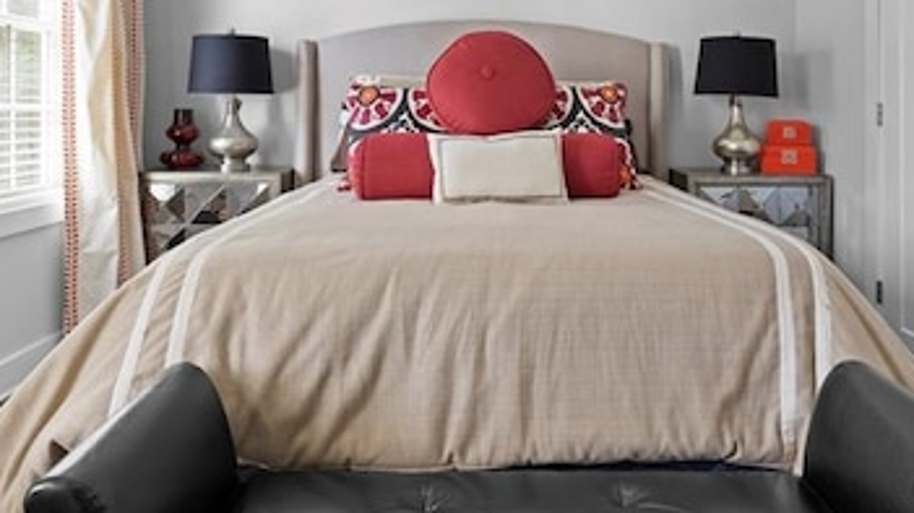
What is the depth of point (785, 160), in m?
3.807
